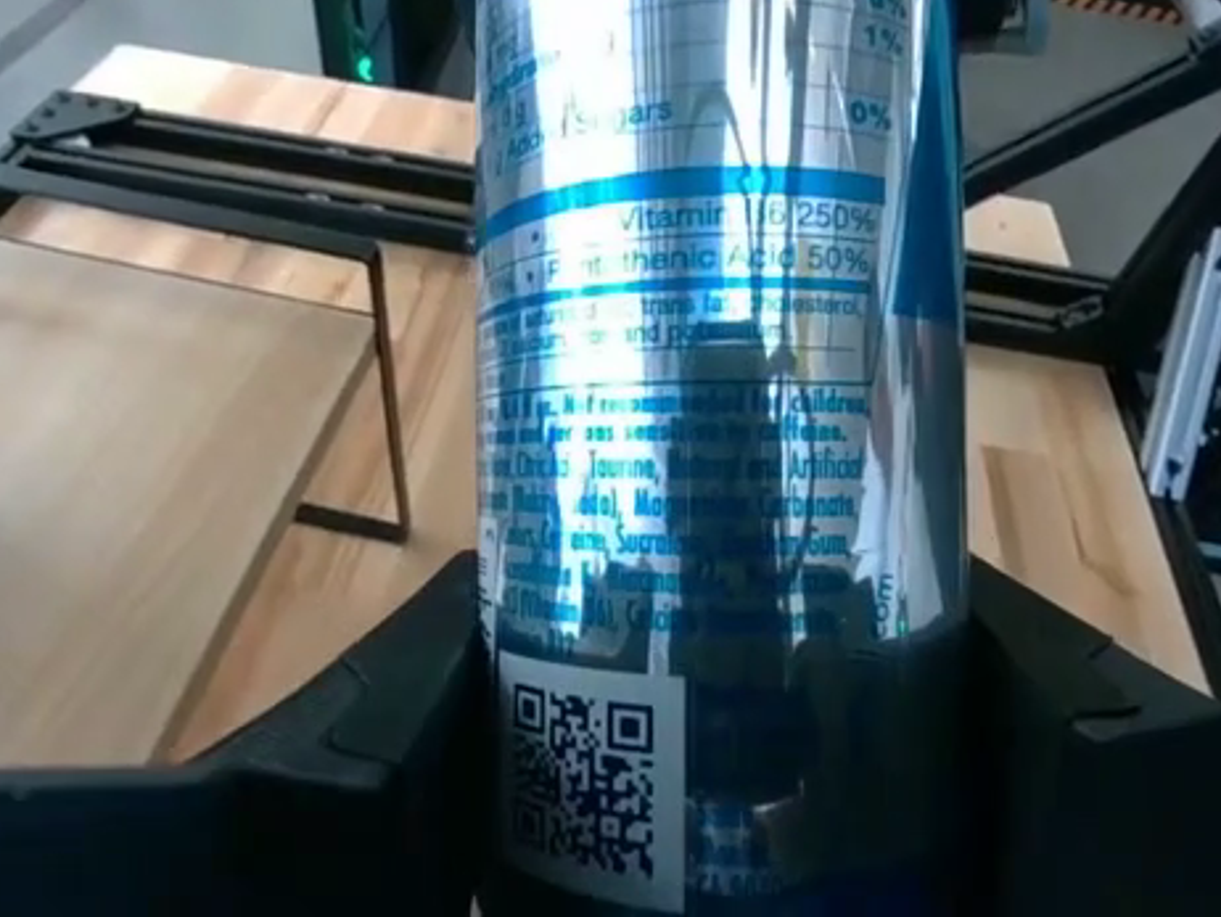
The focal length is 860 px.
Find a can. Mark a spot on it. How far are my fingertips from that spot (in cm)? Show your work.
Where the fingertips would meet: pixel (676, 598), depth: about 11.0 cm
Can: pixel (712, 442), depth: about 7.2 cm
Forward = object depth - fingertip depth = 7.2 - 11.0 = -3.8 cm
Right of the fingertips: about 0.0 cm
Down from the fingertips: about -2.0 cm
Distance = sqrt(forward^2 + right^2 + down^2) = sqrt((-3.8)^2 + 0.0^2 + (-2.0)^2) = 4.3 cm
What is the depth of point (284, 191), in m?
0.583
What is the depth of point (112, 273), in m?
0.316
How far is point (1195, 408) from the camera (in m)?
0.500
